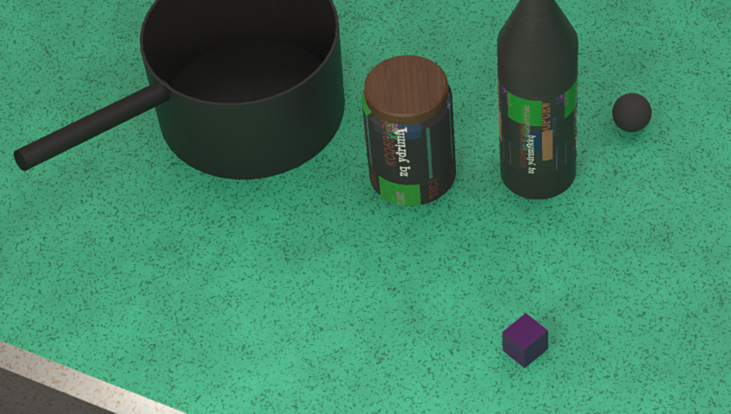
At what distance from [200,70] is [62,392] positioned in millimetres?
755

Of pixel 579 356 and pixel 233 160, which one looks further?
pixel 233 160

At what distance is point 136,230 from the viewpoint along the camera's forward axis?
6.820 ft

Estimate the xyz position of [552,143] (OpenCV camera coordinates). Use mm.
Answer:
(179, -61, 2007)

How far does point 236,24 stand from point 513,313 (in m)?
0.462

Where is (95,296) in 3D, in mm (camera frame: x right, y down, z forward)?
(-262, 87, 2030)

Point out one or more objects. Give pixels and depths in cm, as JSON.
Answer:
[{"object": "pot", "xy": [228, 71], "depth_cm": 220.3}, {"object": "ball", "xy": [632, 112], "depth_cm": 208.7}]

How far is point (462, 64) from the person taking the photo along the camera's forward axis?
219.2cm

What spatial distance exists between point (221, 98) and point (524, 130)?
1.167 ft

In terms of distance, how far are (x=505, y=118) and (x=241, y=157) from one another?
27.2 centimetres

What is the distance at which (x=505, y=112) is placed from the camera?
78.53 inches

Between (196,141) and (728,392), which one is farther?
(196,141)

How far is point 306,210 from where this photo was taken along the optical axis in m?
2.080

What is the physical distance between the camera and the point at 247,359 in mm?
1970

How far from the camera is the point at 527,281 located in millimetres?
2006

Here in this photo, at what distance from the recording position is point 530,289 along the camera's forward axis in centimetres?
200.0

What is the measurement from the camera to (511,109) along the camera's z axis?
1982 millimetres
